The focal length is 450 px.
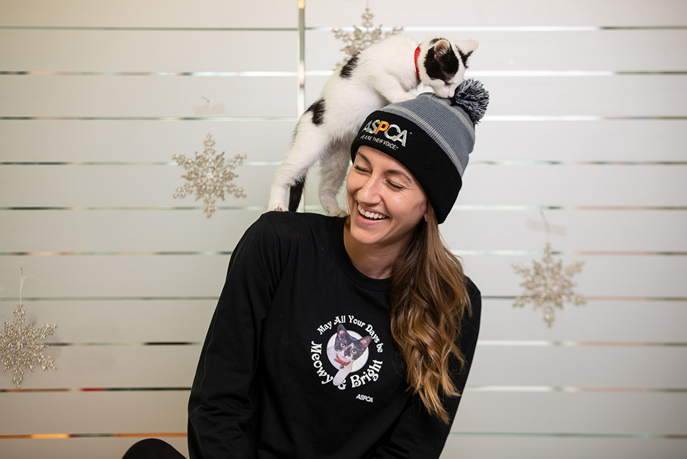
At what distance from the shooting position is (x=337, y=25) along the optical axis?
1.75 m

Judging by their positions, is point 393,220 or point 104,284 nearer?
point 393,220

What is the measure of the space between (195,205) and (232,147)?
0.27 meters

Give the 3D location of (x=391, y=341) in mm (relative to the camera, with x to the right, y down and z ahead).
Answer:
(117, 275, 1108)

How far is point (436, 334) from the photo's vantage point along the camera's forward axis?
1.12 metres

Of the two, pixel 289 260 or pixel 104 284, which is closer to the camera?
pixel 289 260

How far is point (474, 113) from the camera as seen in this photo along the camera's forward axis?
1.06m

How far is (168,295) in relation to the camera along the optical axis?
1.82 meters

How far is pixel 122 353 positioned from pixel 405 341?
129 centimetres

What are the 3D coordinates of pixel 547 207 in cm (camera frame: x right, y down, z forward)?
(82, -9, 182)

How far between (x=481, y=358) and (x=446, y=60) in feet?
4.28

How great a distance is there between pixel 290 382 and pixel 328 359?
0.35 feet

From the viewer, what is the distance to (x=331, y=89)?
118cm

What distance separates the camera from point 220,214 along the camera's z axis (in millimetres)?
1797

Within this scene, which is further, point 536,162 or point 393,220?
point 536,162

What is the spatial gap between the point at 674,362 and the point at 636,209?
0.66 m

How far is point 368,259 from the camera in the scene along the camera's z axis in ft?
3.65

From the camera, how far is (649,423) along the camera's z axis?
1.89 m

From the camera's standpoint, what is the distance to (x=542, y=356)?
6.12 feet

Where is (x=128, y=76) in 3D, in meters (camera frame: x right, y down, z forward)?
(-0.84, -0.60, 1.76)

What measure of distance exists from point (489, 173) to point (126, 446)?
1847mm
